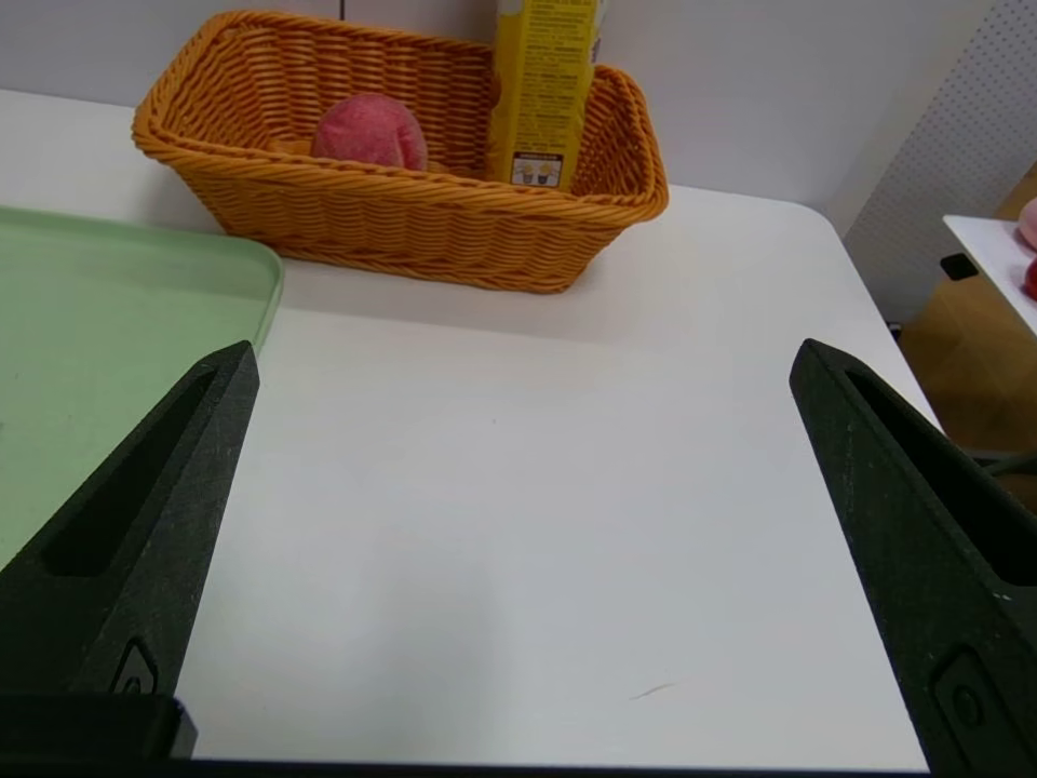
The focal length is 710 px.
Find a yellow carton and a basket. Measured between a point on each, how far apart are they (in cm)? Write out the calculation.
Yellow carton: at (549, 68), depth ≈ 40.4 cm
Basket: at (443, 225), depth ≈ 39.9 cm
Gap in the image plane ≈ 11.0 cm
Depth gap = 40.4 − 39.9 = 0.5 cm
Distance = √(gap in the image plane² + depth gap²) = √(11.0² + 0.5²) = 11.0 cm
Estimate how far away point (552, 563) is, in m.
0.323
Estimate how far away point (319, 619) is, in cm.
28.9
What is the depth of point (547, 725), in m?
0.272
